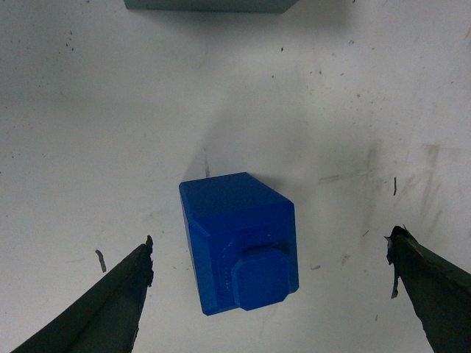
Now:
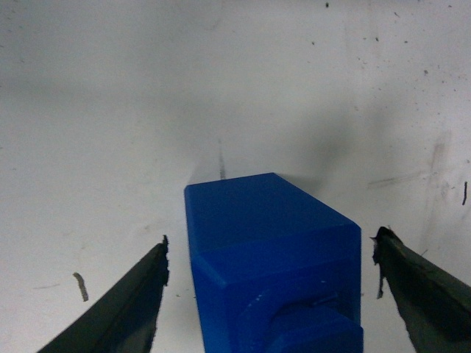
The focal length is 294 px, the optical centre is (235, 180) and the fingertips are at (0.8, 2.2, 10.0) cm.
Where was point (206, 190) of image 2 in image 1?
[195, 185]
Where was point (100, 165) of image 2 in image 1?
[116, 167]
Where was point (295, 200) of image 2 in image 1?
[258, 191]
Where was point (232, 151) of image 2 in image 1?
[215, 156]
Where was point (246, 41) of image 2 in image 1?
[224, 76]
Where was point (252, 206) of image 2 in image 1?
[228, 195]
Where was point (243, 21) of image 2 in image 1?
[221, 62]
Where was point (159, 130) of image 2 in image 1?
[160, 140]
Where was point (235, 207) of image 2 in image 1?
[216, 196]
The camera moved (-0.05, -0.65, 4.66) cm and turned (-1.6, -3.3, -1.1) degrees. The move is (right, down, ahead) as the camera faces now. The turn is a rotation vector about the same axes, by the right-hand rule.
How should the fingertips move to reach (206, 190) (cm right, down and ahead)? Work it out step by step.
Same point in image 1: (195, 185)
Lens distortion: small, but the shift is too small to rely on once the turn is undone
Estimated depth ≈ 12.3 cm
Right of the camera = (x - centre x) · depth / focal length = (206 - 235) · 12.3 / 294 = -1.2 cm
Down from the camera = (y - centre y) · depth / focal length = (190 - 180) · 12.3 / 294 = 0.4 cm
From the fingertips = (right, down, depth) - fingertips = (-1.2, 0.4, 12.3) - (0.8, 2.2, 10.0) = (-2.0, -1.8, 2.3) cm
Would closing now pinch that exact spot? no
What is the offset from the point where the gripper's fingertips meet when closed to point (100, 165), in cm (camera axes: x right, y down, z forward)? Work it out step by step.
Same point in image 1: (116, 167)
Lens distortion: small
With the camera's turn undone = (116, 167) rotated by (1.6, 3.3, 1.1) degrees = (135, 157)
Parallax in x = 135 - 100 = 35 px
Pixels from centre = 135 - 235 = -100 px
Depth = (focal length · move right - pixels from centre · move ahead) / parallax = (294 · (-0.05) - (-100) · 4.66) / 35 = (-14.7 - (-466)) / 35 = 451.3 / 35 = 12.9 cm
Right of the camera = (x - centre x) · depth / focal length = (100 - 235) · 12.9 / 294 = -5.9 cm
Down from the camera = (y - centre y) · depth / focal length = (165 - 180) · 12.9 / 294 = -0.7 cm
From the fingertips = (right, down, depth) - fingertips = (-5.9, -0.7, 12.9) - (0.8, 2.2, 10.0) = (-6.7, -2.9, 2.9) cm
Would closing now pinch that exact spot? no
